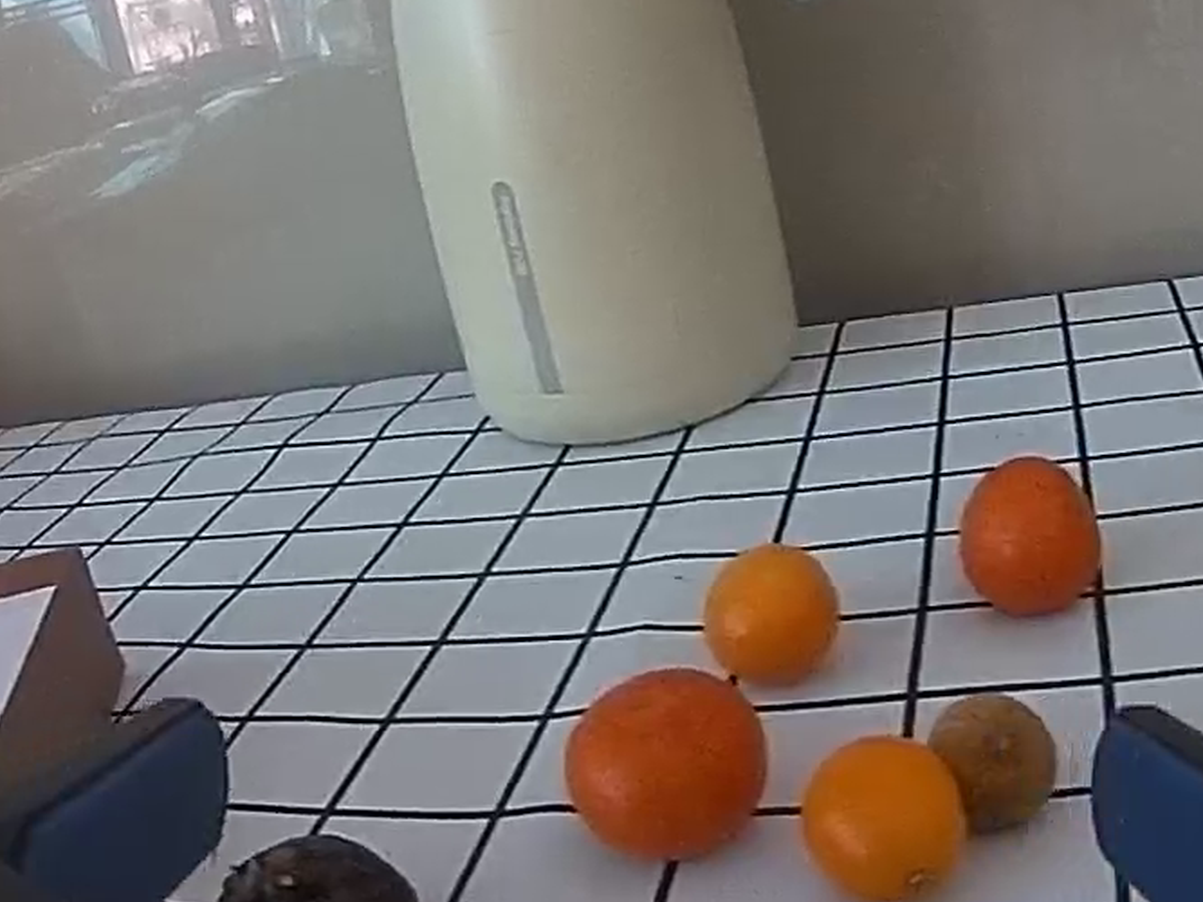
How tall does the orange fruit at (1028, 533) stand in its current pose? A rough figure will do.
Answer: 3 cm
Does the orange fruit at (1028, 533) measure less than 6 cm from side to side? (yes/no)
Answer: yes
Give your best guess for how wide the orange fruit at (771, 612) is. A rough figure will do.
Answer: 3 cm
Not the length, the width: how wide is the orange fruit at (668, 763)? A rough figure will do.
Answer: 4 cm
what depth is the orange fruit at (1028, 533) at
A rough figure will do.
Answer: 32 cm
